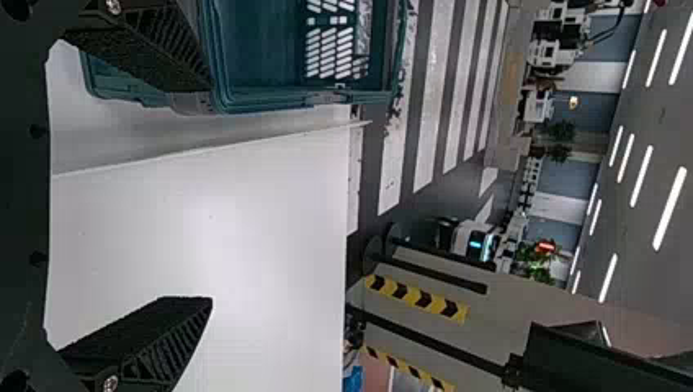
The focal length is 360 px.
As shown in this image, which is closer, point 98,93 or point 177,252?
point 98,93

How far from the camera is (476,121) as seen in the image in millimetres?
5136

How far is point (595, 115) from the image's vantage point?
12.42 meters

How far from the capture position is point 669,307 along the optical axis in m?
4.29

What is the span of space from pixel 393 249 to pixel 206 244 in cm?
286.1

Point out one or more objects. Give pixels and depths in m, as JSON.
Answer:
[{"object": "crate", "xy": [245, 103], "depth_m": 0.254}]

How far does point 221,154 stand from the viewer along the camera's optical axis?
1.456ft

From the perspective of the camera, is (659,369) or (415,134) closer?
(659,369)

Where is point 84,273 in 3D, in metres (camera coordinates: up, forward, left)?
(-0.075, 0.332, 0.248)

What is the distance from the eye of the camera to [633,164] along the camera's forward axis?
7940 millimetres

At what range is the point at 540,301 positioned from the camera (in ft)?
8.70

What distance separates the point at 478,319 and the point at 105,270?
249.7cm

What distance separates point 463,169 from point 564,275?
10.26 meters

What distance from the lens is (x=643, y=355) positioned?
7.082 feet

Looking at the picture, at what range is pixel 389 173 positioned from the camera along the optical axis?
2.83 metres

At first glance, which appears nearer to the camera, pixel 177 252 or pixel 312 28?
pixel 177 252

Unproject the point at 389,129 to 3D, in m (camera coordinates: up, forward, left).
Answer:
(0.483, 2.654, -0.322)

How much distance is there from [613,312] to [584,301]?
186mm
